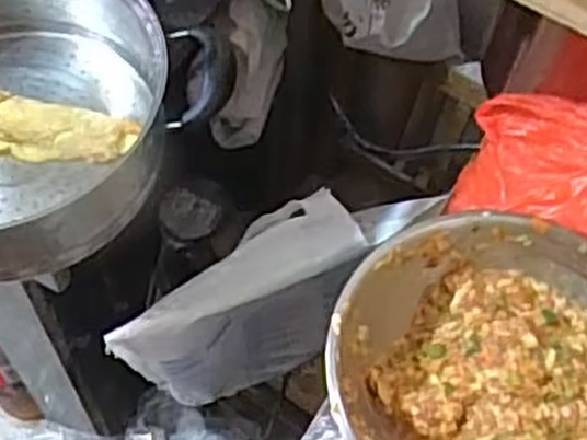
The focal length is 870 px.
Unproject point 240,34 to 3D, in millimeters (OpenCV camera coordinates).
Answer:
(-49, -171, 798)

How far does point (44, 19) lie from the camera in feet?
2.273

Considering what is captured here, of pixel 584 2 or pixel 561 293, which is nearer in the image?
pixel 584 2

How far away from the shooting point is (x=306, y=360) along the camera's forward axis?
1027mm

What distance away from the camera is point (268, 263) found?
0.710 metres

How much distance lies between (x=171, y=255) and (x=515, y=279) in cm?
48.6

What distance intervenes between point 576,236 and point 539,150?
0.071m

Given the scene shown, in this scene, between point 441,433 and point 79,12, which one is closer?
point 441,433

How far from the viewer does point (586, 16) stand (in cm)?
45.8

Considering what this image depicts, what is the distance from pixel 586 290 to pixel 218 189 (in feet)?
1.697

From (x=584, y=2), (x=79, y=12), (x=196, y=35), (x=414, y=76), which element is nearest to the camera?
(x=584, y=2)

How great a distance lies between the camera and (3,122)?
64.5 centimetres

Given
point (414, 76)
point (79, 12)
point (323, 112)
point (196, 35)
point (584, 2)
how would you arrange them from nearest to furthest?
point (584, 2) < point (196, 35) < point (79, 12) < point (414, 76) < point (323, 112)

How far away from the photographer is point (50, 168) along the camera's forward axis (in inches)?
25.57

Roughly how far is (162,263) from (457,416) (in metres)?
0.515

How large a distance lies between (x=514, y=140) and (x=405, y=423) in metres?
0.192

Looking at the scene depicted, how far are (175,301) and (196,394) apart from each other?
0.309m

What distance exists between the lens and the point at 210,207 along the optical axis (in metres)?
0.953

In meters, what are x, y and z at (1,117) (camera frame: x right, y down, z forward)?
(-0.220, -0.077, 0.645)

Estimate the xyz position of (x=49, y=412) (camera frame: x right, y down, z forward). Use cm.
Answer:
(-35.8, 28.2, 126.5)

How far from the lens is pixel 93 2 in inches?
26.40

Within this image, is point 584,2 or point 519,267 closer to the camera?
point 584,2

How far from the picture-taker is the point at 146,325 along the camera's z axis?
684 mm
